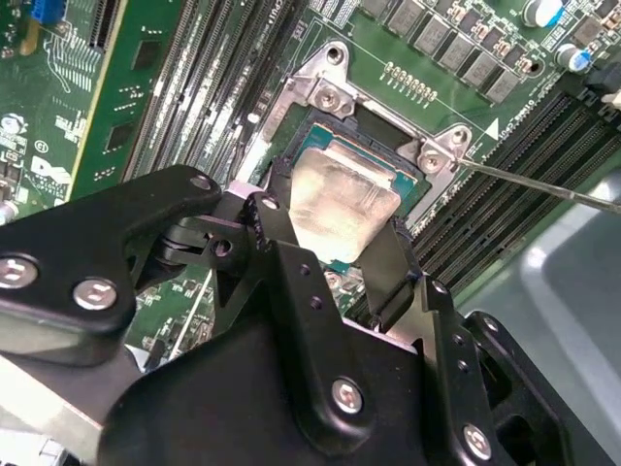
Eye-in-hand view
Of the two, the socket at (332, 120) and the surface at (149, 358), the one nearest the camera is the socket at (332, 120).
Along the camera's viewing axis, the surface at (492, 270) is seven inches out.
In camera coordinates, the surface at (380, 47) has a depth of five inches.
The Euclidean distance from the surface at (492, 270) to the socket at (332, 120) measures four inches.
